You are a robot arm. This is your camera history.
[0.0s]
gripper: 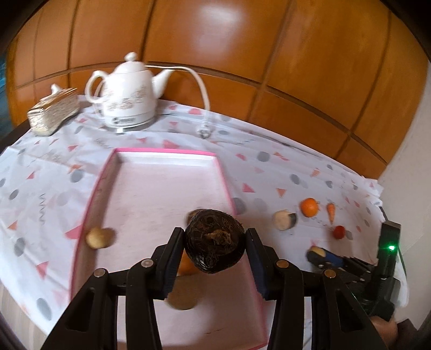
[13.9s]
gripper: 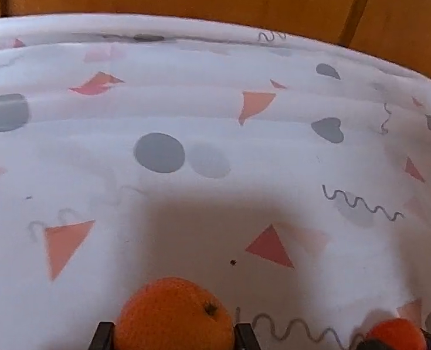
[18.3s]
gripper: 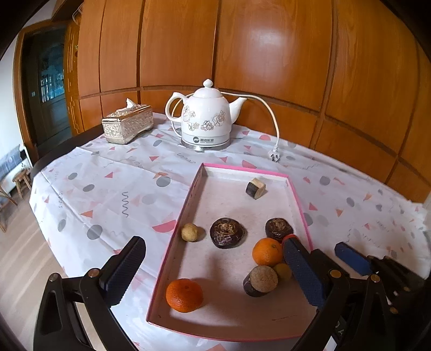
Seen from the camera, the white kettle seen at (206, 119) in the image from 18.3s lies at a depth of 396 mm.
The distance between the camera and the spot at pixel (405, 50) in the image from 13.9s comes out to 440 mm.
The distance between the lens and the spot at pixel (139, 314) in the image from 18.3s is 132 mm.
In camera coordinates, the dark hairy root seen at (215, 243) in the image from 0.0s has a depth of 103 mm.
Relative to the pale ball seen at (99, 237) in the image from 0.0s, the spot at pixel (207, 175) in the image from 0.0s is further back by 146 mm.
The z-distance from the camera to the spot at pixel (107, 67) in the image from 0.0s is 366 mm.
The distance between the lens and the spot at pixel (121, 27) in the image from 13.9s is 312 mm.
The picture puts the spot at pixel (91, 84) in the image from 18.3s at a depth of 689 mm.
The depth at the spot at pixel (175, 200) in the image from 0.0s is 235 mm.
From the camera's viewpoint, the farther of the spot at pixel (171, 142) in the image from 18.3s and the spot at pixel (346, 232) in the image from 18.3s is the spot at pixel (171, 142) in the image from 18.3s.
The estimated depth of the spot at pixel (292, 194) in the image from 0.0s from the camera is 328 mm.
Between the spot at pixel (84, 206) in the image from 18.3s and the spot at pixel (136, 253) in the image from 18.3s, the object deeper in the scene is the spot at pixel (84, 206) in the image from 18.3s.
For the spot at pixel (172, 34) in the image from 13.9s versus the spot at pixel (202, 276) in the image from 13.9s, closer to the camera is the spot at pixel (202, 276) in the image from 13.9s.
